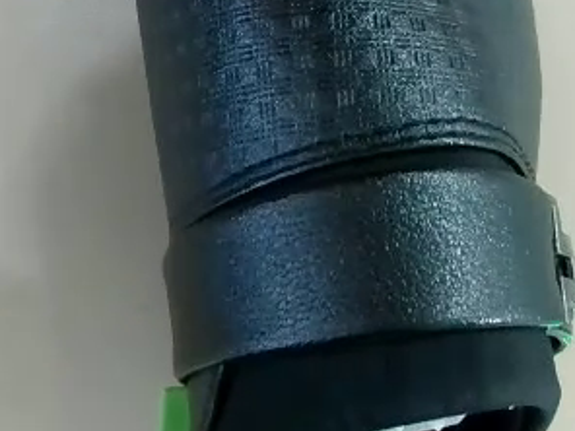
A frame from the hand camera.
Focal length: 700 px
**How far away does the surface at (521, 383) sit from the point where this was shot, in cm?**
Approximately 10.6 centimetres.

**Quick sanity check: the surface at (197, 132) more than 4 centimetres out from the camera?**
Yep.

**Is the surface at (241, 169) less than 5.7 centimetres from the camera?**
Nope.

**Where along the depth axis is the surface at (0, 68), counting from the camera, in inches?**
Approximately 6.0 inches.

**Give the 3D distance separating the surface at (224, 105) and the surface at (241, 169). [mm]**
Approximately 10 millimetres.

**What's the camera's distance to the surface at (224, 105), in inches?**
Approximately 4.2 inches.

